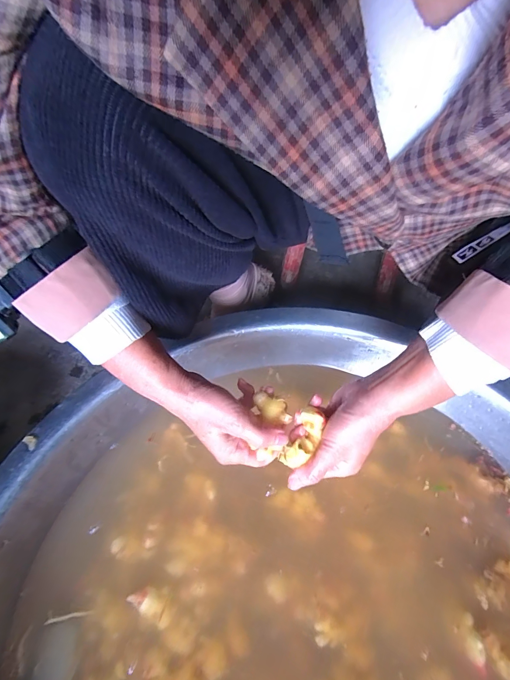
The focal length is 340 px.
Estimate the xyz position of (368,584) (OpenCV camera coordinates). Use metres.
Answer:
(0.124, 0.267, 0.371)

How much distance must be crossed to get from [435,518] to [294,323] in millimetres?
284

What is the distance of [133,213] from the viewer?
0.215 m

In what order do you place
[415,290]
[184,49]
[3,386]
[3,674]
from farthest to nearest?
1. [415,290]
2. [3,386]
3. [3,674]
4. [184,49]

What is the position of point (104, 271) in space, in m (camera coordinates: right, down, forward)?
(-0.128, -0.059, 0.291)

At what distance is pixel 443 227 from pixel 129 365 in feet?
0.991

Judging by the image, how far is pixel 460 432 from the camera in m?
0.426

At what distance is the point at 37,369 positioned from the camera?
599mm

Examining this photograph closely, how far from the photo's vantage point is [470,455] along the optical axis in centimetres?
41.8

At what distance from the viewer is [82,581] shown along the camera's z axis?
14.55 inches

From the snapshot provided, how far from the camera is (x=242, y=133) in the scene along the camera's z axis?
0.528ft

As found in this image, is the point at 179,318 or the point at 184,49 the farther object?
the point at 179,318

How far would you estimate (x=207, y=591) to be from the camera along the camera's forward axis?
36.4 centimetres

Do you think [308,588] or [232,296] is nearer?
[308,588]

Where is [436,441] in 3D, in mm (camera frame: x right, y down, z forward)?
(233, 130, 430)

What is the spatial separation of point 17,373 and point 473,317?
0.672 metres

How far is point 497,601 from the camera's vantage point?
0.344 metres

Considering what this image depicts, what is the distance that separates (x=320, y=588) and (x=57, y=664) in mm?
265

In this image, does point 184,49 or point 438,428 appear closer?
point 184,49

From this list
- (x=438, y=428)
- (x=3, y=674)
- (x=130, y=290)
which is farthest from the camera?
(x=438, y=428)

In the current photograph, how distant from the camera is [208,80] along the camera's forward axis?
0.147 m

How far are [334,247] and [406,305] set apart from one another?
40.2cm

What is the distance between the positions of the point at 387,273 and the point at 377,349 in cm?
21.5
